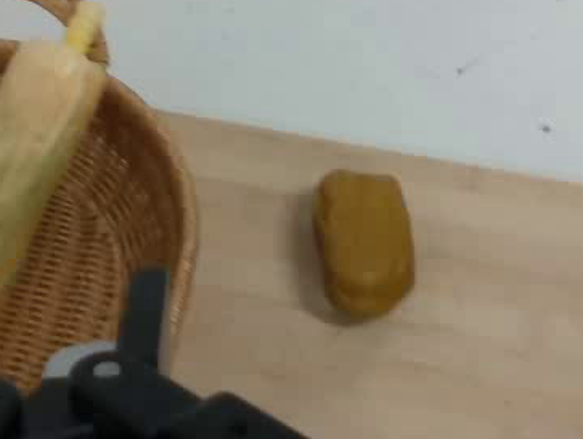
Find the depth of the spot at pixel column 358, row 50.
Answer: About 69.5 centimetres
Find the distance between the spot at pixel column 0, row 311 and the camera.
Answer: About 54.9 centimetres
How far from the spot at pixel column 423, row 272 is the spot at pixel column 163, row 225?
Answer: About 15.9 centimetres
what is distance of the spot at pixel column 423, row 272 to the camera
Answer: About 58.8 centimetres
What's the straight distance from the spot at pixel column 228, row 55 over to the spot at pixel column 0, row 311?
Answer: About 24.9 centimetres
